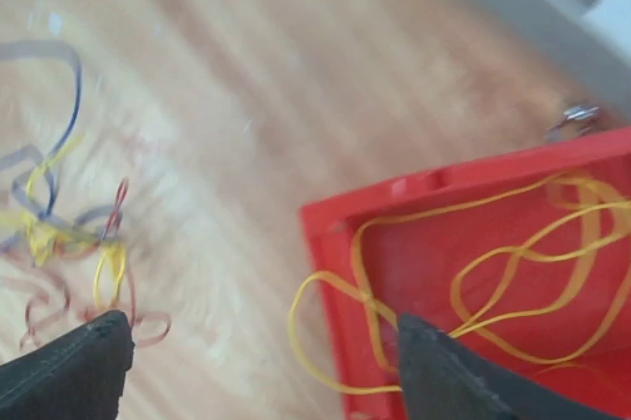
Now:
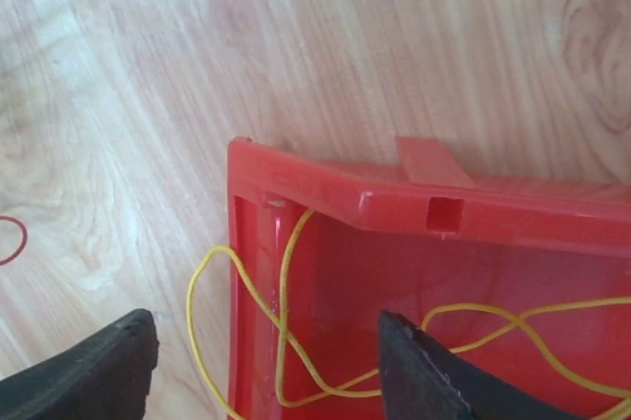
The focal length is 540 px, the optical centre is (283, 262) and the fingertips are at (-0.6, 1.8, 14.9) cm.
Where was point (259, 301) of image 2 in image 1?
[347, 290]
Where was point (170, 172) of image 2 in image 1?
[255, 254]
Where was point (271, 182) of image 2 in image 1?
[331, 211]
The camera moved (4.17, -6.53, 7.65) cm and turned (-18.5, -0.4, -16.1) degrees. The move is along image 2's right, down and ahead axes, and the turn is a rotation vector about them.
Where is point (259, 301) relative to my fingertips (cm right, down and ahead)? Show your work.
Same point in image 1: (347, 290)
Lens distortion: small
With the camera's turn undone = (347, 290) rotated by (18.5, 0.4, 16.1) degrees = (367, 132)
Disparity in y = 132 - 301 = -169 px
Pixels from centre = 132 - 262 = -130 px
Depth = (focal length * move down - pixels from centre * move ahead) / disparity = (540 * (-6.53) - (-130) * 7.65) / (-169) = (-3526.2 - (-994.5)) / (-169) = -2531.7 / (-169) = 15.0 cm
Right of the camera = (x - centre x) * depth / focal length = (259 - 283) * 15.0 / 540 = -0.7 cm
Down from the camera = (y - centre y) * depth / focal length = (301 - 262) * 15.0 / 540 = 1.1 cm
Offset = (right, down, depth) - fingertips = (-0.7, 1.1, 15.0) - (-0.6, 1.8, 14.9) = (-0.1, -0.7, 0.1) cm
Between the fingers? maybe
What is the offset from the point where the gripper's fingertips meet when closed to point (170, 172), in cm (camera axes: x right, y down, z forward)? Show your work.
Same point in image 1: (255, 254)
Lens distortion: small
With the camera's turn undone = (255, 254) rotated by (18.5, 0.4, 16.1) degrees = (286, 67)
Disparity in x = 286 - 170 = 116 px
Pixels from centre = 286 - 283 = 3 px
Depth = (focal length * move right - pixels from centre * move ahead) / disparity = (540 * 4.17 - 3 * 7.65) / 116 = (2251.8 - 22.95) / 116 = 2228.85 / 116 = 19.2 cm
Right of the camera = (x - centre x) * depth / focal length = (170 - 283) * 19.2 / 540 = -4.0 cm
Down from the camera = (y - centre y) * depth / focal length = (172 - 262) * 19.2 / 540 = -3.2 cm
Offset = (right, down, depth) - fingertips = (-4.0, -3.2, 19.2) - (-0.6, 1.8, 14.9) = (-3.4, -5.0, 4.3) cm
Between the fingers? no
